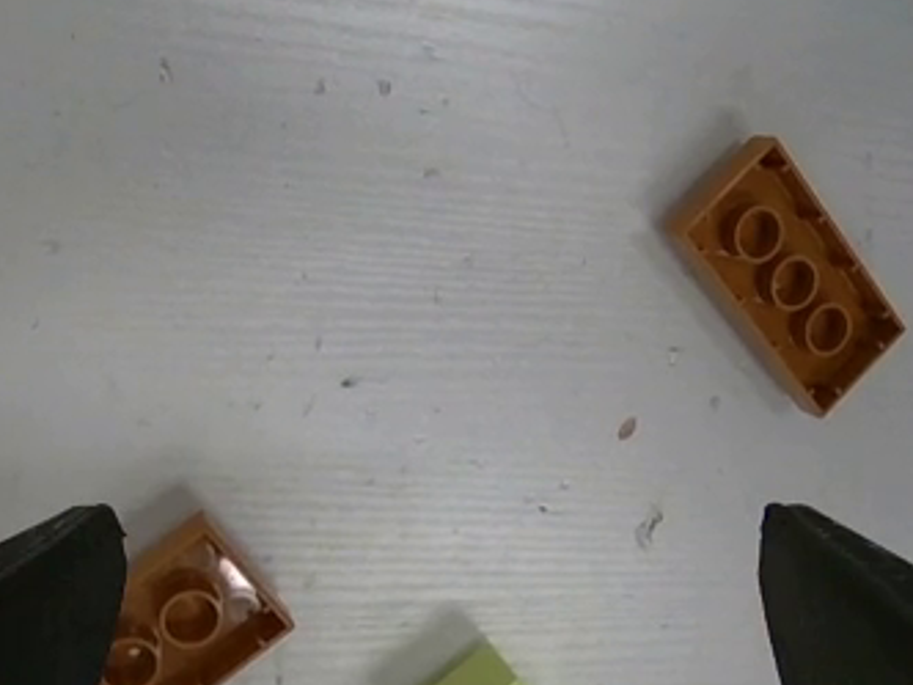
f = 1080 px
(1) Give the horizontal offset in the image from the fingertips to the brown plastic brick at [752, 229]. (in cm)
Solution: 7.1 centimetres right, approximately.
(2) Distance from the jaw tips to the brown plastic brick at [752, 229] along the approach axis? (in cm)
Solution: Roughly 11.1 centimetres ahead of the tips.
